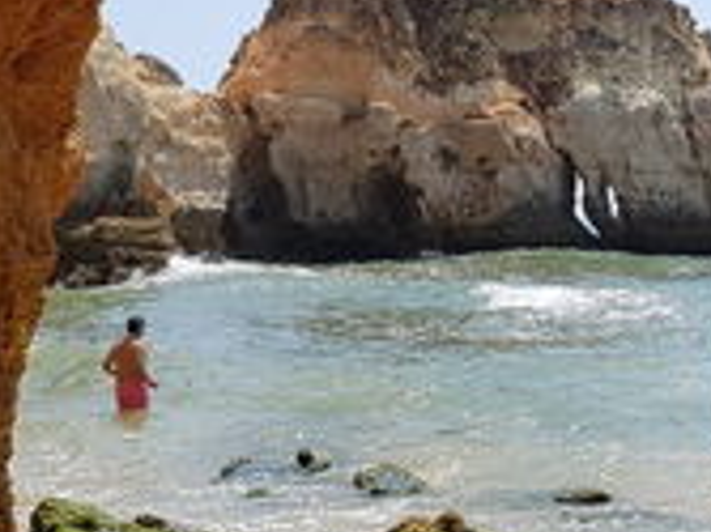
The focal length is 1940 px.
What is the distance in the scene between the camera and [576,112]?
60.5 meters

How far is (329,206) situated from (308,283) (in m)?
10.1

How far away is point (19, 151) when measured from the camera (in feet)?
20.0

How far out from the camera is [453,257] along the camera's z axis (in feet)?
193

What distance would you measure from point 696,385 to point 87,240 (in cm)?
2798

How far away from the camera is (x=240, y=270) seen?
5534 cm

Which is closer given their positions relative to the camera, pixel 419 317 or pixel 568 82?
pixel 419 317

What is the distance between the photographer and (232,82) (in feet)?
196

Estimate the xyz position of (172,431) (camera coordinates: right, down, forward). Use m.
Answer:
(-1.91, 1.75, 21.14)

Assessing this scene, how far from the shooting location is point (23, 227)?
6.00 metres

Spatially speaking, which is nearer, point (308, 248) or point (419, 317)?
point (419, 317)

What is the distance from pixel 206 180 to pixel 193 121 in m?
2.08

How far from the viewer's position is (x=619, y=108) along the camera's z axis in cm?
6058

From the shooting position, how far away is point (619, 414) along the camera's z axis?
2194 centimetres

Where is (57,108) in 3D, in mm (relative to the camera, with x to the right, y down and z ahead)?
(-1130, -607, 7592)

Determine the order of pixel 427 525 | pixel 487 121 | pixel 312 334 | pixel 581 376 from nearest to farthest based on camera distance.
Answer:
pixel 427 525, pixel 581 376, pixel 312 334, pixel 487 121

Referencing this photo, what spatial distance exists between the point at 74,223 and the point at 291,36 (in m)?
9.06

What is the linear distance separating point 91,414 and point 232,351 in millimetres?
8814

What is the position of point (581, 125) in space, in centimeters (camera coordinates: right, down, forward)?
(708, -440, 6050)

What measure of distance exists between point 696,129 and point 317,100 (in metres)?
13.0

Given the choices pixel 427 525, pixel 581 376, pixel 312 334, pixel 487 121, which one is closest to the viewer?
pixel 427 525

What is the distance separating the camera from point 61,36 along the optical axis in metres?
7.45
